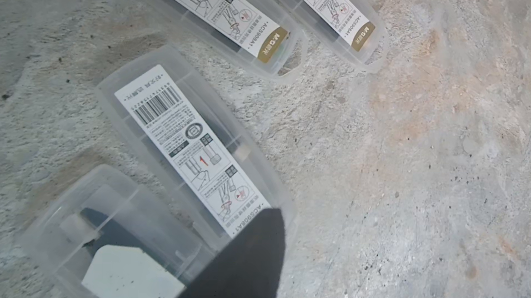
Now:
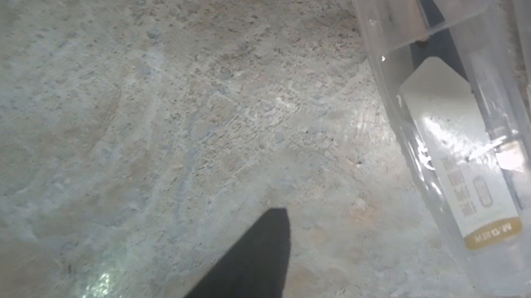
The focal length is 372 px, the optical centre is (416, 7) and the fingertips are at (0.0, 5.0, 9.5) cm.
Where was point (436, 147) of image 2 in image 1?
out of view
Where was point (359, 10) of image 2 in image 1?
[33, 250]
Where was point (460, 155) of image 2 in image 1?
out of view
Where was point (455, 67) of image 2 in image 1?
[124, 242]
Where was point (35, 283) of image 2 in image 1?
out of view
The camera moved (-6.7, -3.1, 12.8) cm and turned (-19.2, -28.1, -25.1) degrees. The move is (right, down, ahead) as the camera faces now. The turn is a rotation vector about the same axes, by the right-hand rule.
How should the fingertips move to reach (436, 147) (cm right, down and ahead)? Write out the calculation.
Same point in image 1: out of view, so can't triangulate
Depth by eye ≈ 13.1 cm
Right of the camera ≈ 0.7 cm
Down from the camera ≈ 4.6 cm
From the fingertips = (right, down, depth) − fingertips = (0.7, 4.6, 13.1) − (0.0, 5.0, 9.5) = (0.7, -0.4, 3.6) cm
Between the fingers? no
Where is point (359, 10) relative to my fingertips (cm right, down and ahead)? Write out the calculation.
Same point in image 1: (33, 250)
Lens distortion: small
Without the rotation = (33, 250) rotated by (19.2, 28.1, 25.1) degrees = (289, -27)
Shift in x = 289 − 359 = -70 px
Pixels from centre = 289 − 416 = -127 px
Depth = (focal length × move right − pixels from centre × move ahead) ÷ shift = (372 × (-6.7) − (-127) × 12.8) ÷ (-70) = (-2492.4 − (-1625.6)) ÷ (-70) = -866.8 ÷ (-70) = 12.4 cm
Right of the camera = (x − centre x) × depth ÷ focal length = (359 − 416) × 12.4 ÷ 372 = -1.9 cm
Down from the camera = (y − centre y) × depth ÷ focal length = (10 − 7) × 12.4 ÷ 372 = 0.1 cm
From the fingertips = (right, down, depth) − fingertips = (-1.9, 0.1, 12.4) − (0.0, 5.0, 9.5) = (-1.9, -4.9, 2.9) cm
Between the fingers? no
